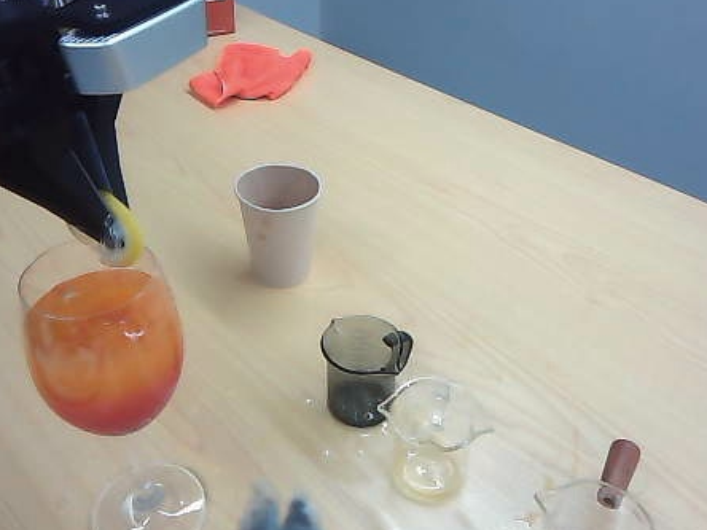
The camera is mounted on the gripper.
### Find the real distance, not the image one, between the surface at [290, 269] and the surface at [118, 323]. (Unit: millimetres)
297 millimeters.

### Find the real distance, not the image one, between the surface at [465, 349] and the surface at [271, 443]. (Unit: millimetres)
181 millimeters.

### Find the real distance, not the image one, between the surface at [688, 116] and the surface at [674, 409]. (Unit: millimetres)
1285 millimeters.

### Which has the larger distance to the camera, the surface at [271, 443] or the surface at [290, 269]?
The surface at [290, 269].

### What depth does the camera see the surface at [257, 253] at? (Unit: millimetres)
640 millimeters.

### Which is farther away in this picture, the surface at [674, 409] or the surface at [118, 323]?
The surface at [674, 409].

